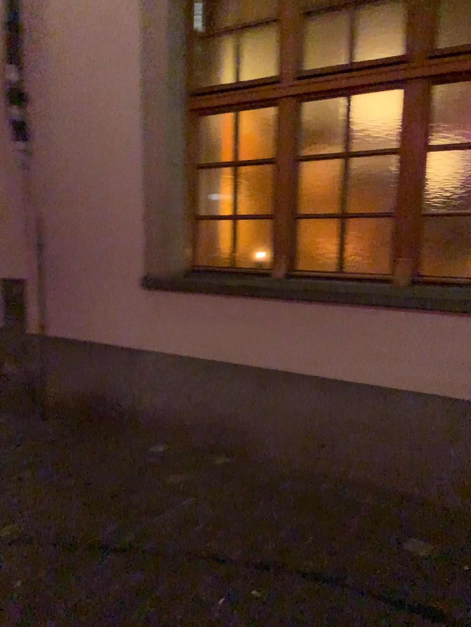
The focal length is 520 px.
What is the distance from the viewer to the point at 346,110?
2.81m

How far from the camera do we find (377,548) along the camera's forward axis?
2.12 metres

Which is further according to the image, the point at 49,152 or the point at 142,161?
the point at 49,152

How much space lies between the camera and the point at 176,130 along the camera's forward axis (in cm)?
323

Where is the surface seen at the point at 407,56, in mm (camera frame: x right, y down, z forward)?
(834, -1210, 2512)

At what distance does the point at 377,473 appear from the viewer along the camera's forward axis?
261 cm

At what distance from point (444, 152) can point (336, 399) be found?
1.35 metres

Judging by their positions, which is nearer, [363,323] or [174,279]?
[363,323]

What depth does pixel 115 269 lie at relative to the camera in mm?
3471

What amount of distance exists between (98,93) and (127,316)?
1.49m

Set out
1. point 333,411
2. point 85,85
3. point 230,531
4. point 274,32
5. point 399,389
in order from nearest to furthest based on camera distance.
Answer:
point 230,531
point 399,389
point 333,411
point 274,32
point 85,85

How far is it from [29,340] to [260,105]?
89.7 inches

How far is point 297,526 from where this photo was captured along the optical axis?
229 centimetres

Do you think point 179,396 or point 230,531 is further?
point 179,396

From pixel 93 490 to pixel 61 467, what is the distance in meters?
0.40

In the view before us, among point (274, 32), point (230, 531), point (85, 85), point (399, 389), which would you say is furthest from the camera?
point (85, 85)

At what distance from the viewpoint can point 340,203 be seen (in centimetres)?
277

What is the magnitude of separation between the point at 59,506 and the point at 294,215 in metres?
1.93

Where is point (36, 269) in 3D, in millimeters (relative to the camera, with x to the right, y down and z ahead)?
(-1414, -266, 3721)

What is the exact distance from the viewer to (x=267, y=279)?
2969mm

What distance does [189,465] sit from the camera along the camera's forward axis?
2.93m

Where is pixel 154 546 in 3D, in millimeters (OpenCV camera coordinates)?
(-333, 999, 2166)

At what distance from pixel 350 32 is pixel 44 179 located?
6.96ft
